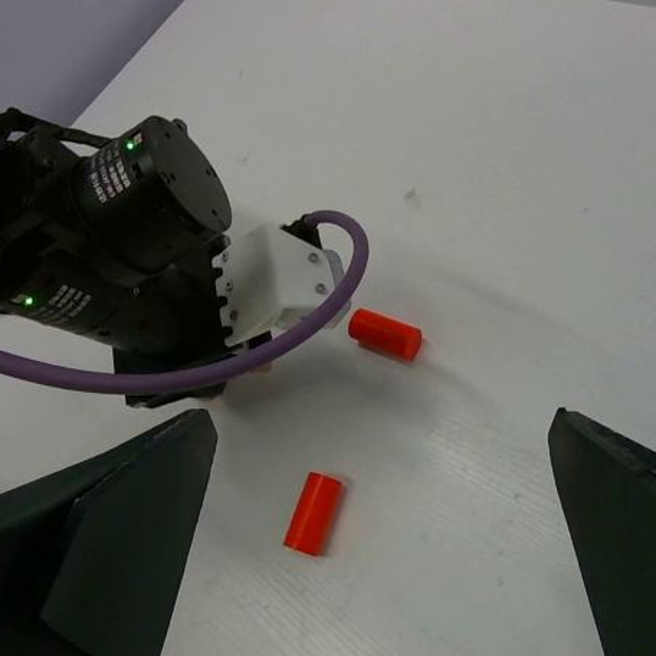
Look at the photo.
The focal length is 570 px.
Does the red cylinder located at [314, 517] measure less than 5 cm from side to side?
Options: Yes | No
Yes
